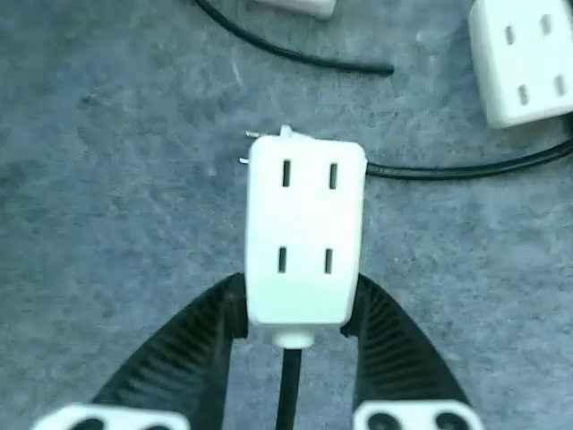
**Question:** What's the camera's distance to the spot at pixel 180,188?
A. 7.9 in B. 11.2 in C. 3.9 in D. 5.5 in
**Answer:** A

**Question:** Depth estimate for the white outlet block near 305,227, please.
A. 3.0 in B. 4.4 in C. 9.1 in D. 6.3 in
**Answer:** B

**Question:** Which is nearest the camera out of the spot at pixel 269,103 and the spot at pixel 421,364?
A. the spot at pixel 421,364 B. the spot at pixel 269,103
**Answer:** A

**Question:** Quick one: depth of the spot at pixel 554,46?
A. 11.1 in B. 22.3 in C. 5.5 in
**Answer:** C

